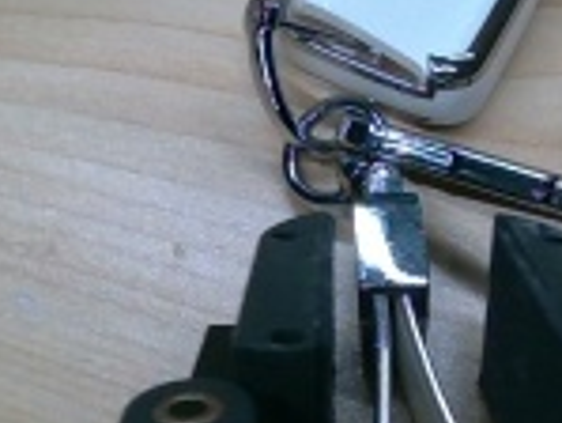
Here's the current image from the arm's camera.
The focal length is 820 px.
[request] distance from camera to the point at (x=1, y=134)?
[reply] Approx. 13.5 cm
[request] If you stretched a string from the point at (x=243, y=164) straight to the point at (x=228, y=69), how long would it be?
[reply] Approx. 1.9 cm
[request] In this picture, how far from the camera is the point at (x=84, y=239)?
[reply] Approx. 12.3 cm
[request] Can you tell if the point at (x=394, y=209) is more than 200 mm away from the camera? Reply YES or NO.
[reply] NO
